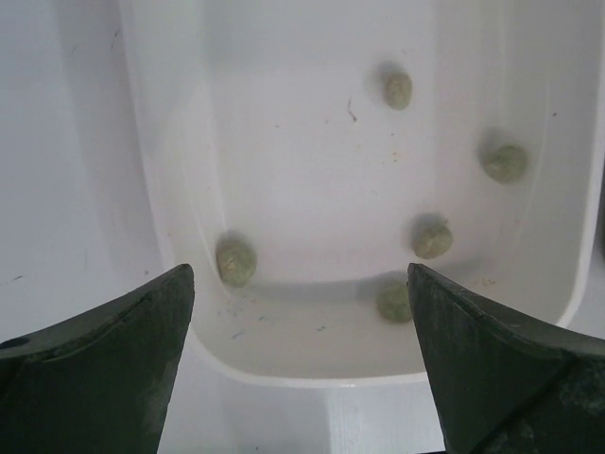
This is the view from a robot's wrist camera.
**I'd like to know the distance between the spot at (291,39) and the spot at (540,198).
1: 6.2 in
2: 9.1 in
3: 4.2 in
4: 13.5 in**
2

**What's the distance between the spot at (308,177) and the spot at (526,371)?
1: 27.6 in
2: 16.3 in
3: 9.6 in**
3

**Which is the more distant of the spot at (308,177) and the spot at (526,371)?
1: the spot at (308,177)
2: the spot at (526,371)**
1

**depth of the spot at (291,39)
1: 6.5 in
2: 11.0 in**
2

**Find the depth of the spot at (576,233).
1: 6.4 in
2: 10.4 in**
2

